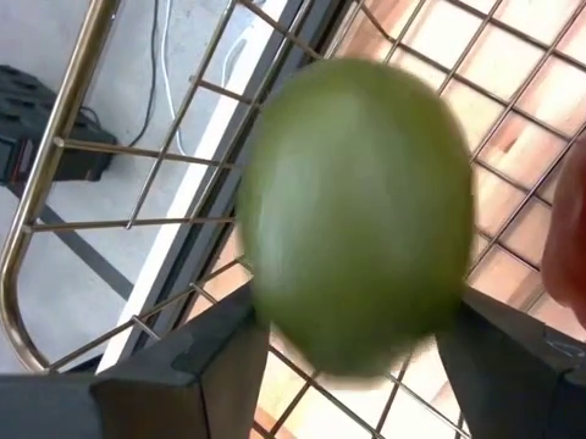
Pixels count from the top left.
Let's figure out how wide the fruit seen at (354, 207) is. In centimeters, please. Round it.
Approx. 4 cm
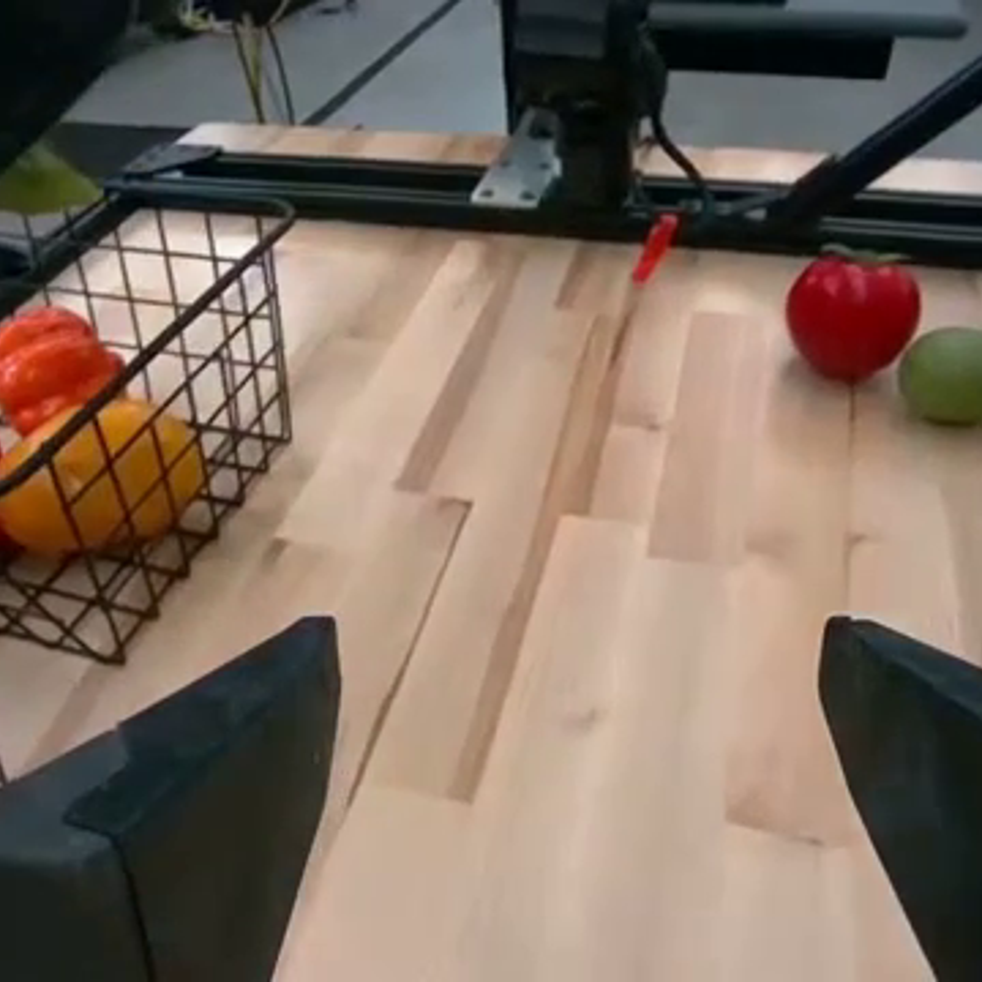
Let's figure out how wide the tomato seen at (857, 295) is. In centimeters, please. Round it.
Approx. 7 cm
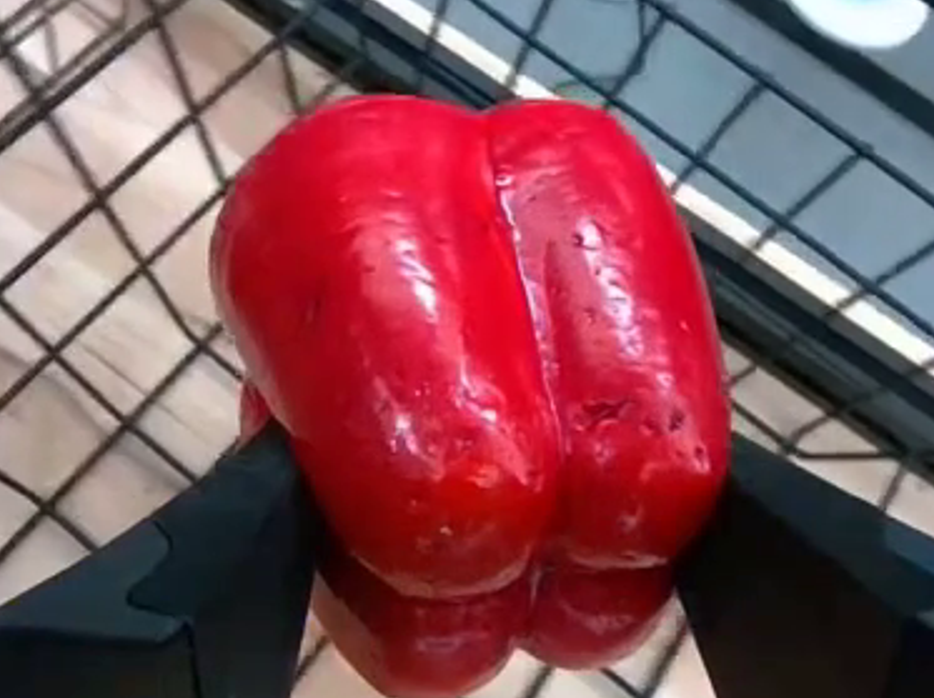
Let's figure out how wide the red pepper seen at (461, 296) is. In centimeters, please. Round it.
Approx. 5 cm
